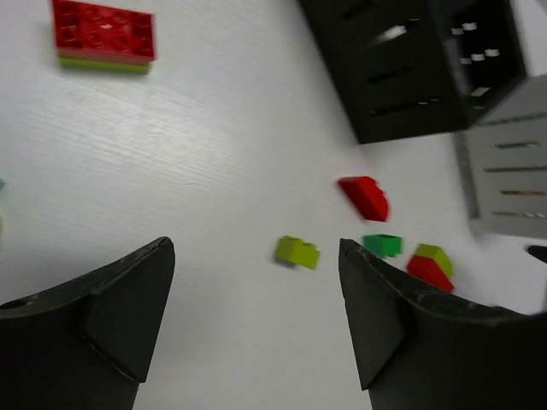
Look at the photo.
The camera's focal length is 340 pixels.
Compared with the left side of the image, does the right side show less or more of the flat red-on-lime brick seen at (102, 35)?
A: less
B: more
A: less
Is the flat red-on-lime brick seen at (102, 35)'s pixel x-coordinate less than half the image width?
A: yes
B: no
A: yes
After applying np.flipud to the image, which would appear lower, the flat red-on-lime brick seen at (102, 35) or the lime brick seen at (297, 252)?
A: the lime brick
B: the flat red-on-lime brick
B: the flat red-on-lime brick
